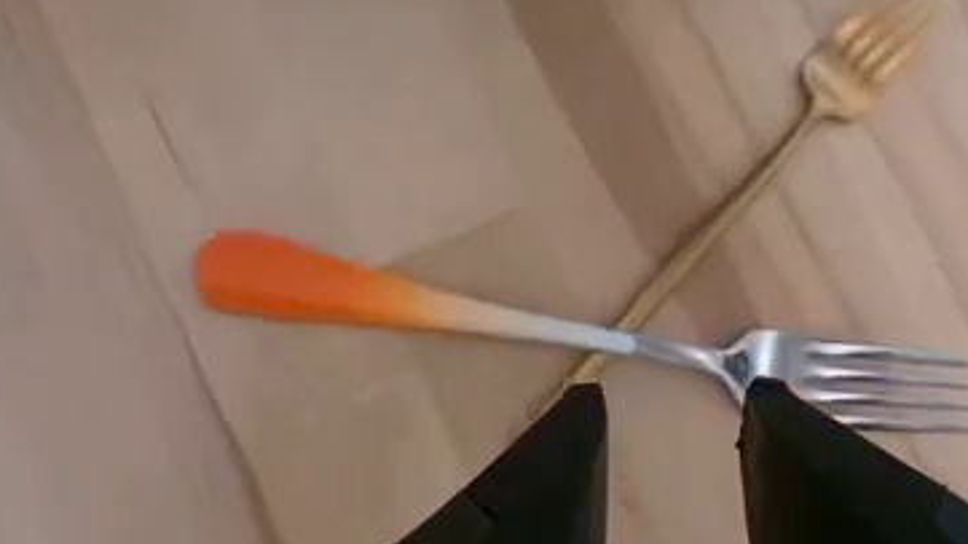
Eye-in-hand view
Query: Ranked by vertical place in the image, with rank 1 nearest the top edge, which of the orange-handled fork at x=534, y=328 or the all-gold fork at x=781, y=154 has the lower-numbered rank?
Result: the all-gold fork
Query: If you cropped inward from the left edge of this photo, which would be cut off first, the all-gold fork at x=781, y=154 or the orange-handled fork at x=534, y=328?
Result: the orange-handled fork
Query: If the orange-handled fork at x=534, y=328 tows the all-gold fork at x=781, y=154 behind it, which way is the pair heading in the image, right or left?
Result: left
